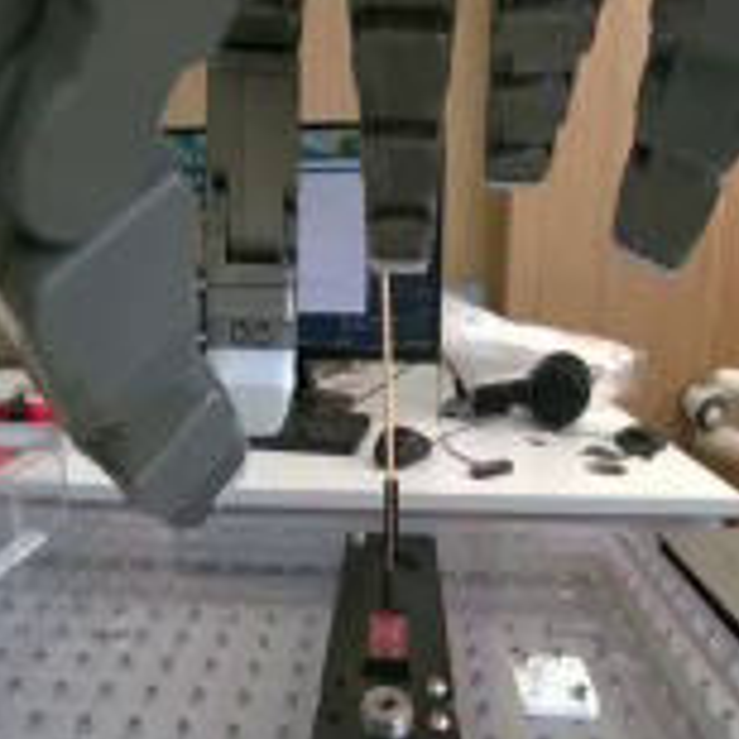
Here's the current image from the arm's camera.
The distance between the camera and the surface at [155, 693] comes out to 34 centimetres.
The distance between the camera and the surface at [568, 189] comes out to 270 centimetres.
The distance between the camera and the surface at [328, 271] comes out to 122 centimetres.
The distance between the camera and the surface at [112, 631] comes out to 39 centimetres.
